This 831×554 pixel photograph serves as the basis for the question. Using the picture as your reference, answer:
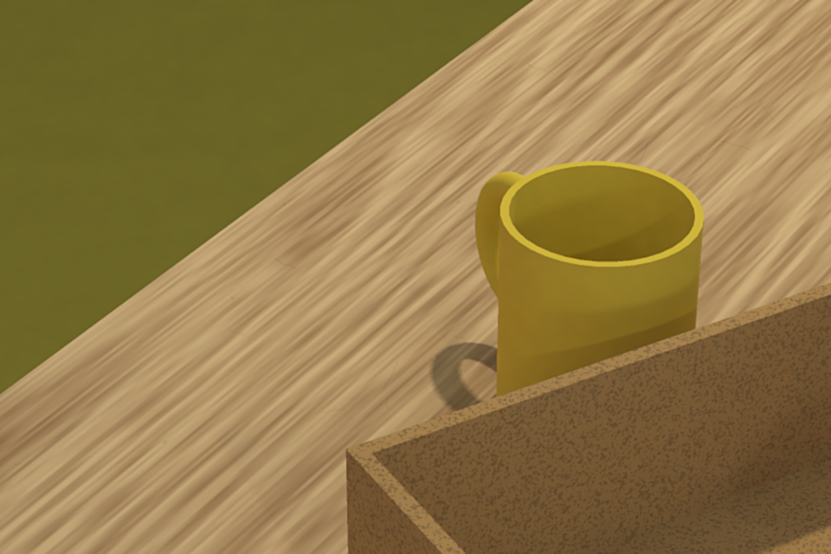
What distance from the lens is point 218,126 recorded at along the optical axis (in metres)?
2.376

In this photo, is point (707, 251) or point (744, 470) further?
point (707, 251)

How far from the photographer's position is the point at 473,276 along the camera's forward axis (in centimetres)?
96.2

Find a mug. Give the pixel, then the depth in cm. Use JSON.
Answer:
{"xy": [580, 296], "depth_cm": 82.0}

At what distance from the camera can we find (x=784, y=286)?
37.61 inches

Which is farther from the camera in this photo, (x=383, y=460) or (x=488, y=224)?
(x=488, y=224)

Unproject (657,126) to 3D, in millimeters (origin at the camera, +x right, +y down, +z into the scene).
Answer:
(106, -66, 1063)

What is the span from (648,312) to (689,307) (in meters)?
0.023

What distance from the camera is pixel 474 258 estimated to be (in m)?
0.973

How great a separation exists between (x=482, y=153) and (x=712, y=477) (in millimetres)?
258

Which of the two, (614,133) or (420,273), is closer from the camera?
(420,273)

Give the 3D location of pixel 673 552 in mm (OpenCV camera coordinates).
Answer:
(86, 92, 813)

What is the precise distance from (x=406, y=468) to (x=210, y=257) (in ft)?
0.807

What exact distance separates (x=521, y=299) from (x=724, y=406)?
0.079 metres

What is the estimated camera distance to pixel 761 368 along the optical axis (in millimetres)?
813

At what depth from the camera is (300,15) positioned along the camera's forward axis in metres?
2.579

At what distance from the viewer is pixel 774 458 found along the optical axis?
84.0 centimetres

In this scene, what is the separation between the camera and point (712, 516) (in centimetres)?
82.9
